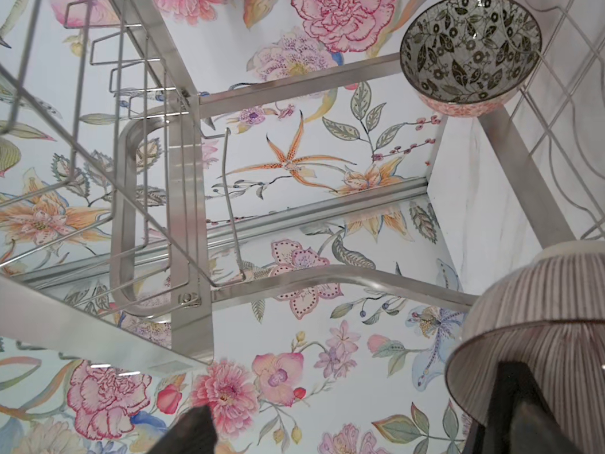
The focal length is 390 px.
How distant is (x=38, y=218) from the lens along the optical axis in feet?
2.345

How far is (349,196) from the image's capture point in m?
0.824

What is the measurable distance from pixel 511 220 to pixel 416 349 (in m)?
0.353

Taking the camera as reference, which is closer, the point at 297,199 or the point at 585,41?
the point at 585,41

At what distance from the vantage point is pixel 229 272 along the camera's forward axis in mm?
829

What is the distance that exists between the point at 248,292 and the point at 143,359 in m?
0.103

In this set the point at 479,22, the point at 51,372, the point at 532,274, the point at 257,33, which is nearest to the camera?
the point at 532,274

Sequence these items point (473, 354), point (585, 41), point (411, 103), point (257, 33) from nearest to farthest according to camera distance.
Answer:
point (473, 354)
point (585, 41)
point (257, 33)
point (411, 103)

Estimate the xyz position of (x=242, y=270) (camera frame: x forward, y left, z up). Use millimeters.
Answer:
(817, 114, -81)

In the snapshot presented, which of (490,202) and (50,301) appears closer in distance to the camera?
(50,301)

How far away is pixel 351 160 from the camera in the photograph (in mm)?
722

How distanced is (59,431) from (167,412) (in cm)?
18.2

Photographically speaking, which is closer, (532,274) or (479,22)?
(532,274)

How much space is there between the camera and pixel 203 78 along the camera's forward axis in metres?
0.525

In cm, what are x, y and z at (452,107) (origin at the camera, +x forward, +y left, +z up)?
(29.9, -12.4, 9.2)

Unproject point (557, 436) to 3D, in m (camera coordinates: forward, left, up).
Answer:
(0.074, -0.053, -0.040)

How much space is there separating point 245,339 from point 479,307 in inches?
26.91

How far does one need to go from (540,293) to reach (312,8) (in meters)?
0.438

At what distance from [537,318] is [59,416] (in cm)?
86.6

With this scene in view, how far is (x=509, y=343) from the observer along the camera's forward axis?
0.170 m

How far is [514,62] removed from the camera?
31.6 cm

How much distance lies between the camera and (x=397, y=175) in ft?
2.615

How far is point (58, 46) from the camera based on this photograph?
0.465m
